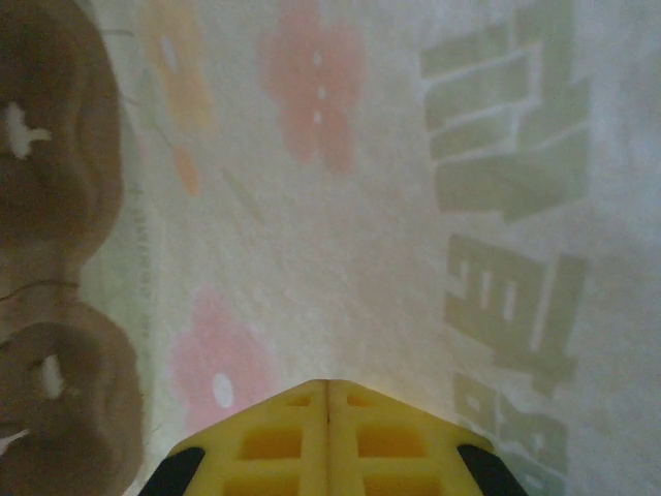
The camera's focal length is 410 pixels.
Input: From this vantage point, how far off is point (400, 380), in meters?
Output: ~0.075 m
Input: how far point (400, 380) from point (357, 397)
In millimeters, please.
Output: ~11 mm
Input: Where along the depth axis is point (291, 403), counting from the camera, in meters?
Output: ~0.079 m
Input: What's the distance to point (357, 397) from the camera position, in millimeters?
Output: ~81 mm
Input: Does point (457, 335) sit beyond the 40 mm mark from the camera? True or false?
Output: true
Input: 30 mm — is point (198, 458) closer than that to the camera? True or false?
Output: false
